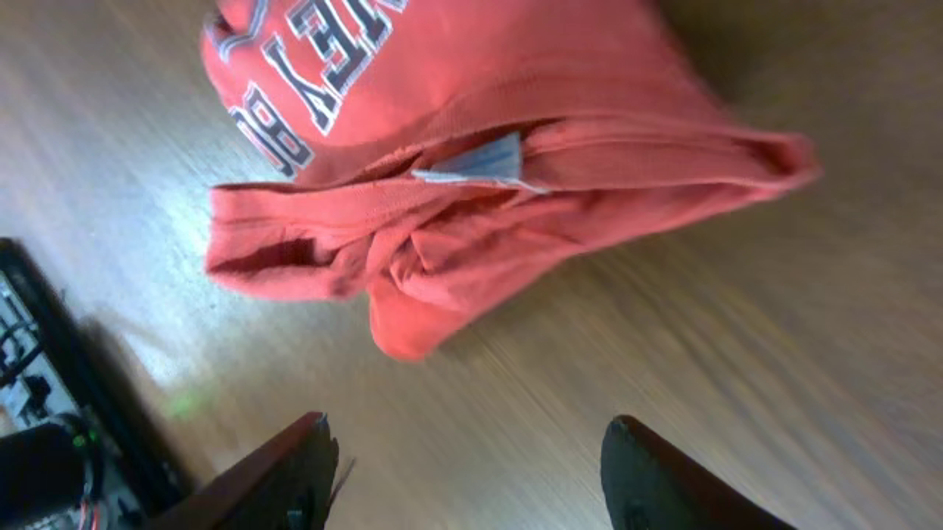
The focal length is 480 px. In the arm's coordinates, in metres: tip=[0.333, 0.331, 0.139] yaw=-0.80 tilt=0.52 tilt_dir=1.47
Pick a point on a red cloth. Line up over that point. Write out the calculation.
Red cloth: pixel (565, 72)
Where the gripper would land: (574, 325)
Error right in the picture ~ 0.008 m
Error up in the picture ~ 0.094 m
Picture right, in the arm's axes = (cos(yaw), sin(yaw)) = (cos(-0.80), sin(-0.80)) = (0.697, -0.717)
Picture up, in the arm's axes = (-sin(yaw), cos(yaw)) = (0.717, 0.697)
Move = error right * picture right + error up * picture up = 0.008 * (0.697, -0.717) + 0.094 * (0.717, 0.697) = (0.073, 0.060) m
Goal = tip + move = (0.333, 0.331) + (0.073, 0.060) = (0.406, 0.391) m
Distance to move = sqrt(0.073**2 + 0.060**2) = 0.094 m
Already lined up (within 0.02 m)? 0.094 >= 0.02, so no
